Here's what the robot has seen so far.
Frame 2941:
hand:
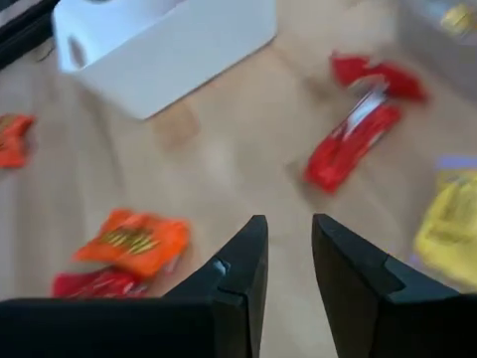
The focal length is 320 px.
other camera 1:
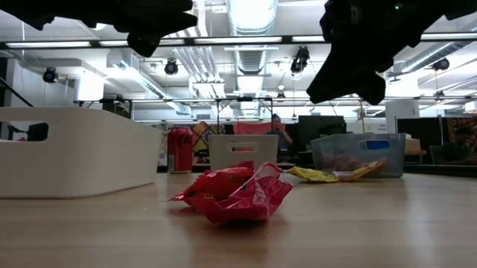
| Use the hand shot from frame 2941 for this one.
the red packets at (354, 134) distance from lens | 22.2 centimetres. |
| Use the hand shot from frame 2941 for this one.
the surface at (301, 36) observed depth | 30.6 centimetres. |
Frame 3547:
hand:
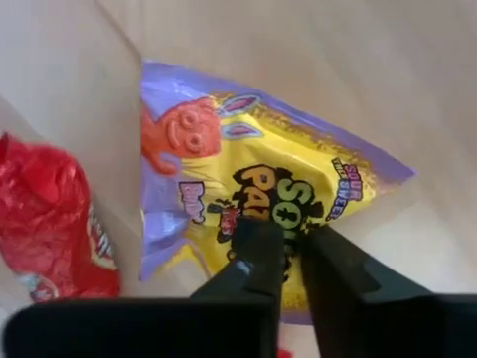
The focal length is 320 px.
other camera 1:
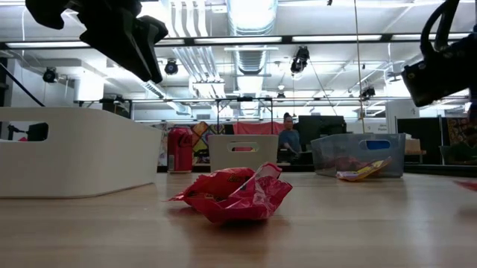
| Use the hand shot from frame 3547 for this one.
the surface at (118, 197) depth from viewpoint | 12.0 centimetres. |
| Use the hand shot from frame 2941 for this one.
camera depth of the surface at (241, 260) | 7.2 centimetres. |
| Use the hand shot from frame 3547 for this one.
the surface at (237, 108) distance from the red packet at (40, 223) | 6.6 centimetres. |
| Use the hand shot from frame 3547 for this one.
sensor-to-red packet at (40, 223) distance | 9.8 centimetres. |
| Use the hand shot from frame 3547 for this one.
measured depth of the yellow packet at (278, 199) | 9.7 centimetres. |
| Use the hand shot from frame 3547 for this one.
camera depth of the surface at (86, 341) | 3.7 centimetres. |
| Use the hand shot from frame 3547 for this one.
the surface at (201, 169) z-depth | 9.7 centimetres. |
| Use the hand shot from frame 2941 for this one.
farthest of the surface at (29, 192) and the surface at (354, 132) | The surface at (29, 192). |
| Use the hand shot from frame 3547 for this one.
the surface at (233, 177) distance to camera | 9.7 centimetres. |
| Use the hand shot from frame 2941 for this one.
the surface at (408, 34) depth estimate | 23.5 centimetres. |
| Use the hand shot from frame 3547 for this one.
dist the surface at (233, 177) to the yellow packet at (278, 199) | 1.5 centimetres. |
